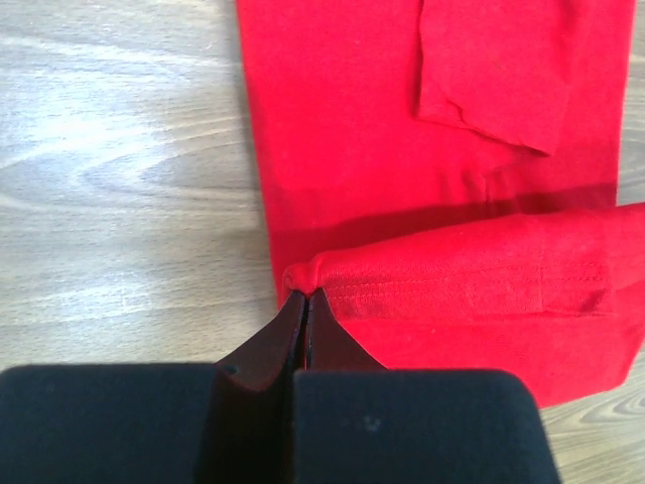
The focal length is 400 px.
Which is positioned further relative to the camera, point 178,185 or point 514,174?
point 514,174

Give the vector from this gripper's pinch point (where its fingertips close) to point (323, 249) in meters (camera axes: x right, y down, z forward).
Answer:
(0.005, -0.017, 0.044)

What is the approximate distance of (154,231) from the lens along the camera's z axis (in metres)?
0.182

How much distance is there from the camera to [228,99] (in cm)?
17.6

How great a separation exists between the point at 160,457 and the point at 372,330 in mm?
179

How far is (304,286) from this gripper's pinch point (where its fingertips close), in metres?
0.004

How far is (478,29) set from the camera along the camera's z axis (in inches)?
7.45

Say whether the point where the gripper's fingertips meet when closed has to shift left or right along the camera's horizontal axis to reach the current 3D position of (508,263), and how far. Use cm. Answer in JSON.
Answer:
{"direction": "right", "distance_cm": 8.5}

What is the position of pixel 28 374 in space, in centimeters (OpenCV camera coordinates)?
(-2.5, 1.1, 3.3)

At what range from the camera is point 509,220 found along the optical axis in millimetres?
179

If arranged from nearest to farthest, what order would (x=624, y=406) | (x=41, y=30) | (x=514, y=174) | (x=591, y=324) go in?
(x=41, y=30), (x=514, y=174), (x=591, y=324), (x=624, y=406)

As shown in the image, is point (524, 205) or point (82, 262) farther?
point (524, 205)

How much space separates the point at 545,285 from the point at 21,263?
229 mm

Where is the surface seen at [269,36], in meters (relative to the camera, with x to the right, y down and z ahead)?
(-0.023, -0.089, 0.165)

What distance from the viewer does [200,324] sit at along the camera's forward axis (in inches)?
7.88

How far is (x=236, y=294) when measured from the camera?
0.201 meters

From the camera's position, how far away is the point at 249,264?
199 mm

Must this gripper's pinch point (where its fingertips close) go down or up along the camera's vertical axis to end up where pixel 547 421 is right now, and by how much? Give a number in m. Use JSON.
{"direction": "down", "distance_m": 0.117}

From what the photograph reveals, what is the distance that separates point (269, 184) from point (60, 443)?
0.158 meters

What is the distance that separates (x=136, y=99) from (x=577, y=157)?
24.1 cm

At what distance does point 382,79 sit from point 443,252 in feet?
0.282

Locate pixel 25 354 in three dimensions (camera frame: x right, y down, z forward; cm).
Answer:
(-13.8, 5.0, 18.0)

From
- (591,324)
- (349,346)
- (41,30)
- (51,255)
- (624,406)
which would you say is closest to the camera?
(349,346)

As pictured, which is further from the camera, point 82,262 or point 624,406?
point 624,406

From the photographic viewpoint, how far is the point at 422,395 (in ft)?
0.103

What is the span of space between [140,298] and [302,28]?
144mm

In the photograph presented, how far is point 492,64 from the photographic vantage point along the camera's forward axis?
194 mm
